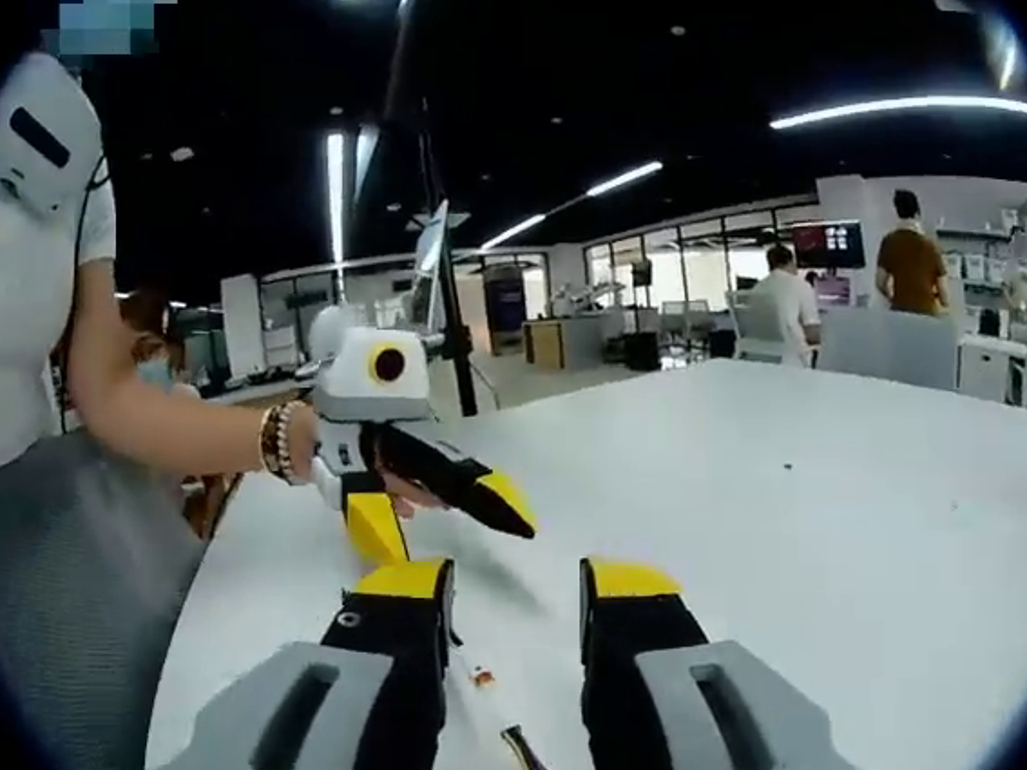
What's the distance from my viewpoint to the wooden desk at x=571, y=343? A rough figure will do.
The wooden desk at x=571, y=343 sits about 5115 mm away.
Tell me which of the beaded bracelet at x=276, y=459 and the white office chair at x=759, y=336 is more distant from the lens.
The more distant is the white office chair.
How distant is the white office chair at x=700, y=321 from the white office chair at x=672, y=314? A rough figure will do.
roughly 469 mm
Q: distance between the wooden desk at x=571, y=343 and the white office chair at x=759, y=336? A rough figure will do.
Around 3314 mm.
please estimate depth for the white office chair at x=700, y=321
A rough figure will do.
I'd estimate 4676 mm.
